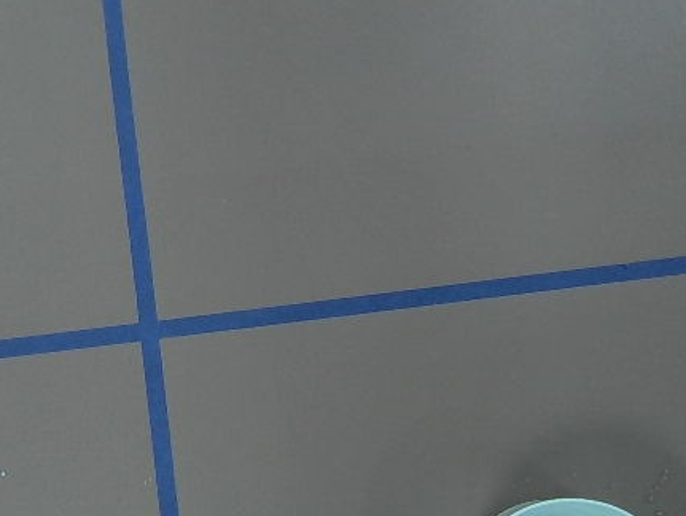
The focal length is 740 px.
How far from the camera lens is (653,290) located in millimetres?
421

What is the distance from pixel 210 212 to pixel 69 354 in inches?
4.39

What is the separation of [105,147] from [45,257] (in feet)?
0.23

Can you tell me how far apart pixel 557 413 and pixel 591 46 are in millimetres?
211

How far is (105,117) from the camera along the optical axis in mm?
422

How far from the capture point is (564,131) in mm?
428

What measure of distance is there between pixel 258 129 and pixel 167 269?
0.09 metres

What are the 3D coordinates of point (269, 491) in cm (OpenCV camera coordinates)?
(-4.1, 13.0, 40.5)

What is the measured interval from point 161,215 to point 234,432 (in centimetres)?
12.8

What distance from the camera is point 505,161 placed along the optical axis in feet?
1.40

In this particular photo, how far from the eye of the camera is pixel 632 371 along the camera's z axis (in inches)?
16.39

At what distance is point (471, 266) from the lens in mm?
420

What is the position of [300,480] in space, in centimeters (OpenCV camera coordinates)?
(-2.4, 12.4, 40.6)

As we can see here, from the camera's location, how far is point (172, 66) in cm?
42.6

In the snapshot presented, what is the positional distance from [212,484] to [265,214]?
15.4 centimetres

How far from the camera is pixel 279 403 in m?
0.41

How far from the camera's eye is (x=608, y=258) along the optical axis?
42.2 centimetres

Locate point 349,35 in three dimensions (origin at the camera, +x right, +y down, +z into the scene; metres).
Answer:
(0.004, -0.126, 0.430)
